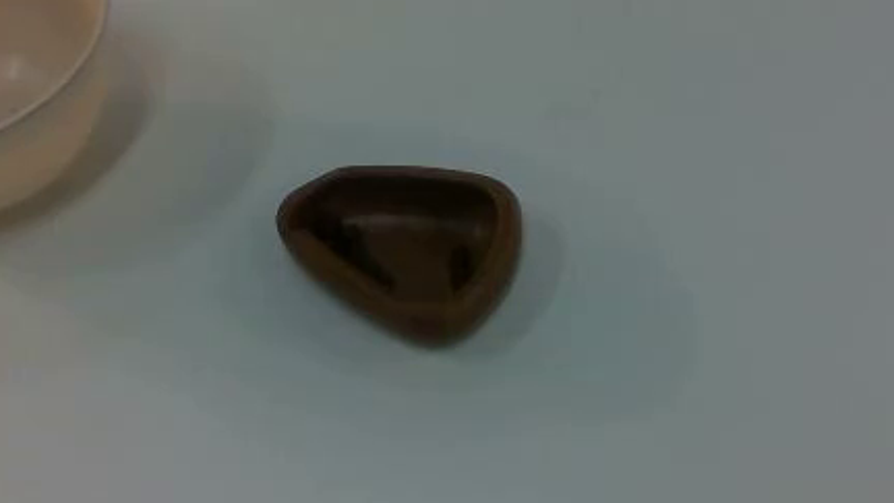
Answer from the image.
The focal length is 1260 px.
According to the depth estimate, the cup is 49.0 cm from the camera.
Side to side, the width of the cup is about 8.7 cm.
